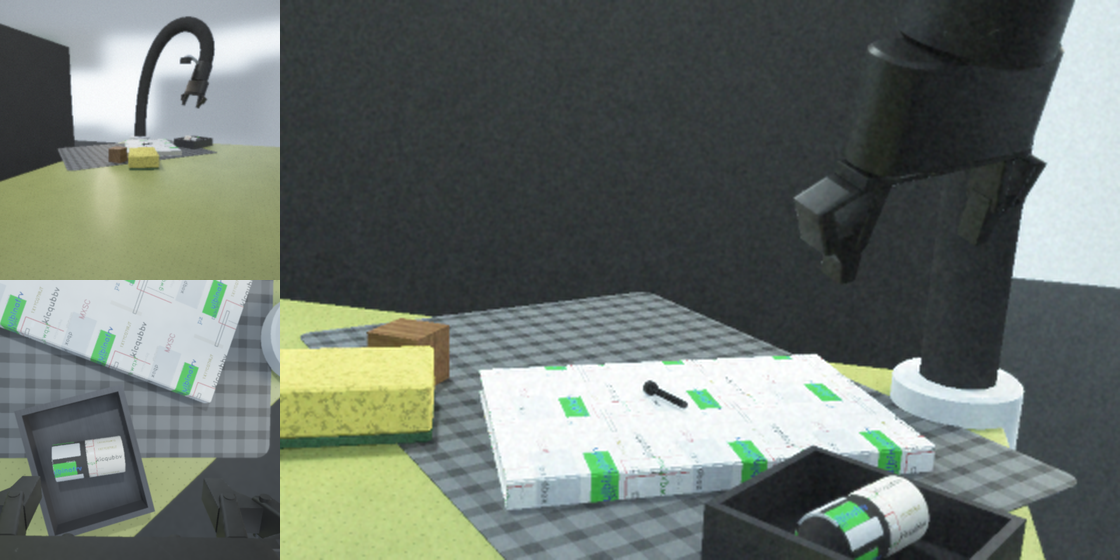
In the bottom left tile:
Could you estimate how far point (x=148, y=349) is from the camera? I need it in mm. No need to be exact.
about 284 mm
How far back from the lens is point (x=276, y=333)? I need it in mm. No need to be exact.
about 301 mm
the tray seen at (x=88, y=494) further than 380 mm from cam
no
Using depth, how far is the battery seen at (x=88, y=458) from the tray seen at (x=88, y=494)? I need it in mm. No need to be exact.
about 51 mm
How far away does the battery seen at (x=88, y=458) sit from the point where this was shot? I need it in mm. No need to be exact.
about 257 mm
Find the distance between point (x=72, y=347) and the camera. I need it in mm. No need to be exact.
about 272 mm
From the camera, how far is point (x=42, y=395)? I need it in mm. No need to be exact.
about 284 mm
